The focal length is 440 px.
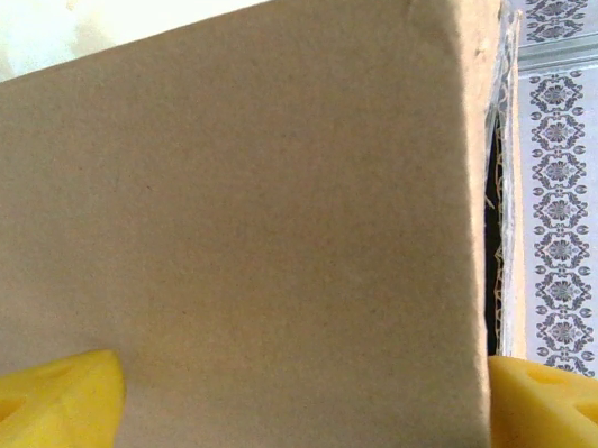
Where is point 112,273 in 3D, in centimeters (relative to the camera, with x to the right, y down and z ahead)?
(-3.8, 1.0, 9.1)

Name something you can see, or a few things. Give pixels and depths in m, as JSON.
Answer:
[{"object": "box", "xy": [257, 221], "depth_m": 0.074}]

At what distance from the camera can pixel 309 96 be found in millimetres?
64

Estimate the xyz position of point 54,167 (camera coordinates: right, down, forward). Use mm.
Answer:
(-50, -11, 89)

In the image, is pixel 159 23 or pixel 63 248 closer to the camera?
pixel 63 248

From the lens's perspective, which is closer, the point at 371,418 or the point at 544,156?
the point at 371,418

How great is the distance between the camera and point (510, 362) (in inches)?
3.38

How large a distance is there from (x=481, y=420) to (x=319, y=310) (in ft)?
0.102

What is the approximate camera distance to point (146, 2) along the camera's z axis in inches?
8.62

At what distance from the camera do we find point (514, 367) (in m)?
0.084

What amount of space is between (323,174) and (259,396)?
0.047 m

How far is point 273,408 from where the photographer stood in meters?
0.086

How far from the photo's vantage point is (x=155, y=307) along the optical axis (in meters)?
0.089

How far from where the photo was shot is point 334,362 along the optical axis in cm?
7.7

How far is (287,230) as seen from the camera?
7.2cm

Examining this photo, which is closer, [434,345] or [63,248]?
[434,345]

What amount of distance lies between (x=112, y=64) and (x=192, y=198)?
0.089 ft

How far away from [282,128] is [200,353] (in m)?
0.048
